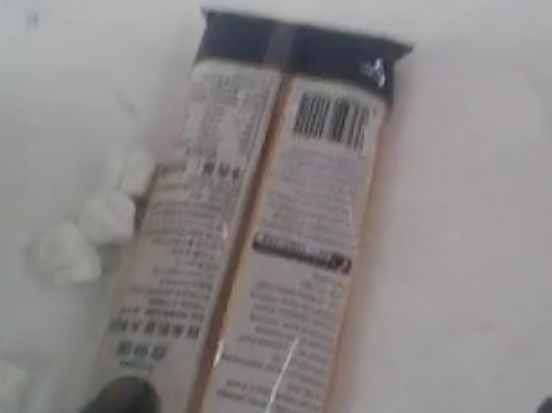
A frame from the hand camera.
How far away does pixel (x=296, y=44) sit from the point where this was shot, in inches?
15.9 inches

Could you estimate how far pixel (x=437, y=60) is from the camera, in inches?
16.7 inches

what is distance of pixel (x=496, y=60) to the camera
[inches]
16.7 inches

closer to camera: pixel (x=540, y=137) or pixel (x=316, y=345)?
Pixel (x=316, y=345)

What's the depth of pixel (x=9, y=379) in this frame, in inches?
14.1 inches

